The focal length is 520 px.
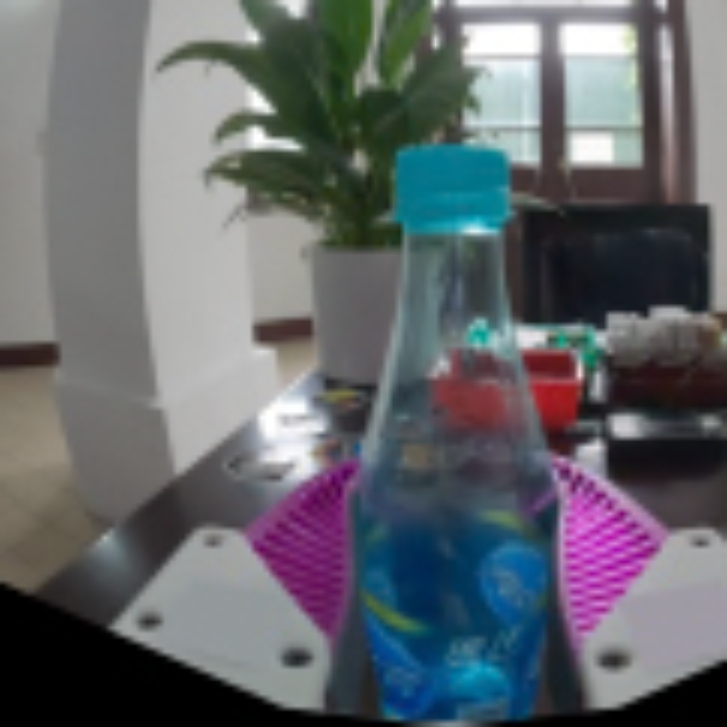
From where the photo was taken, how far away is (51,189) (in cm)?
120.0

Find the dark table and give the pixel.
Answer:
[231,471]

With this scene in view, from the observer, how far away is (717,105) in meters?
2.471

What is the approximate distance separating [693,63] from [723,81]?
24.1 cm

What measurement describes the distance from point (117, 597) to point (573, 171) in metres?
3.699

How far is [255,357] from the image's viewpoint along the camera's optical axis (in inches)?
63.17

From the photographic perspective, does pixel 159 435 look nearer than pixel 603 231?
No

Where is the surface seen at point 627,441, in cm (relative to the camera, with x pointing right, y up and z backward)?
(21.3, -7.4, -39.5)

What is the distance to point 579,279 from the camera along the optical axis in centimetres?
95.6

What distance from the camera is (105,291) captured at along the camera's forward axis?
119.8 cm

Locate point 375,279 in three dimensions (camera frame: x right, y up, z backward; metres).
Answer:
(0.012, 0.090, -0.566)

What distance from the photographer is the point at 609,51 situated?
289.0cm

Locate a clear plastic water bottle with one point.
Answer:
(453, 483)

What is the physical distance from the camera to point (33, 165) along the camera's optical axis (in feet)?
8.278

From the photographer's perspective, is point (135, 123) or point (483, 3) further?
point (483, 3)

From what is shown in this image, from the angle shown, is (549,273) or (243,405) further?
(243,405)

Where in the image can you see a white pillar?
(201, 33)

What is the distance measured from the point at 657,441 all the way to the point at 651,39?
143.22 inches

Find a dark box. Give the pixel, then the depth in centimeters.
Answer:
(615, 261), 91.7 centimeters

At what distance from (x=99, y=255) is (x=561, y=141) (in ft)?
10.386

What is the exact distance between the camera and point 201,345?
1.372 meters
